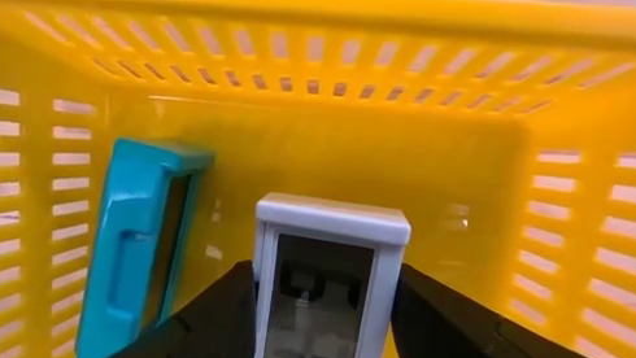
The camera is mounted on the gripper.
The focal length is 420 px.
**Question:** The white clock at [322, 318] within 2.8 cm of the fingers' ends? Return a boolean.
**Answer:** True

